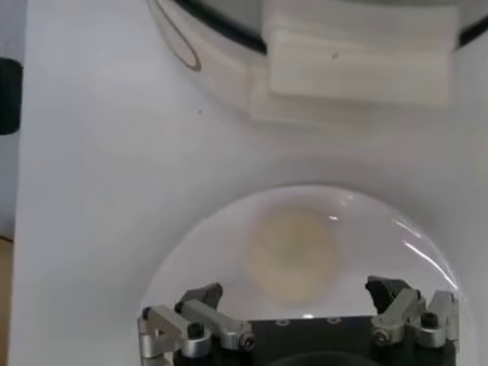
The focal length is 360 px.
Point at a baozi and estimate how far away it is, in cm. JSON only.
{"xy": [294, 252], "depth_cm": 33.0}
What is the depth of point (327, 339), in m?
0.149
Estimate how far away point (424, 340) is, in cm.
14.7
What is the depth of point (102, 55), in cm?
32.1
